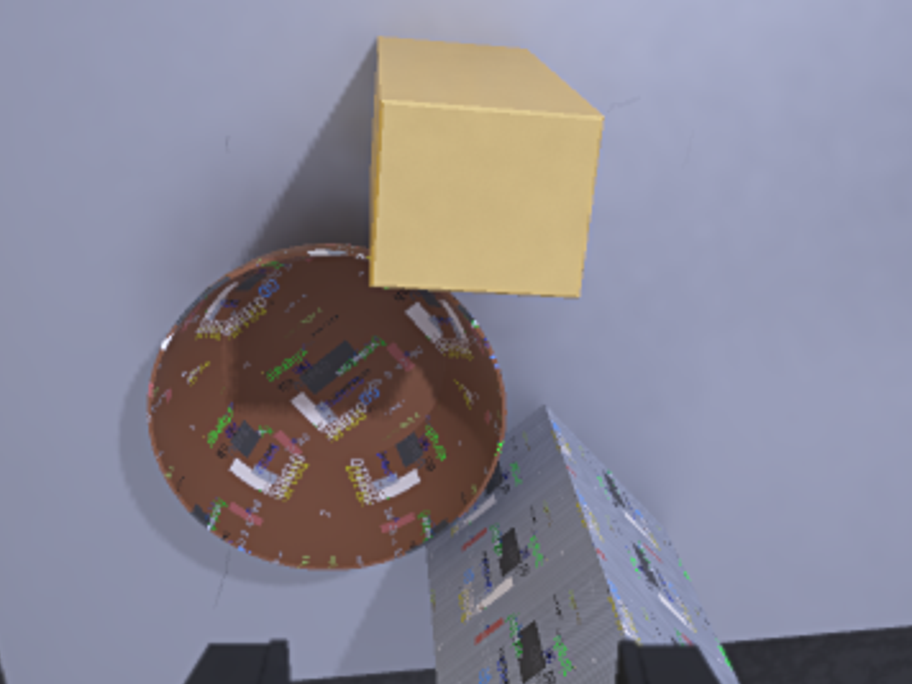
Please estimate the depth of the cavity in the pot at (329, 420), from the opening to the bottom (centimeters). 4.9 cm
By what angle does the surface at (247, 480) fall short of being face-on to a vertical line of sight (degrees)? 69°
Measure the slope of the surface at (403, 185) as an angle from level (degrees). 0°
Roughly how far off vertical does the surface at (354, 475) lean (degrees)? 26°
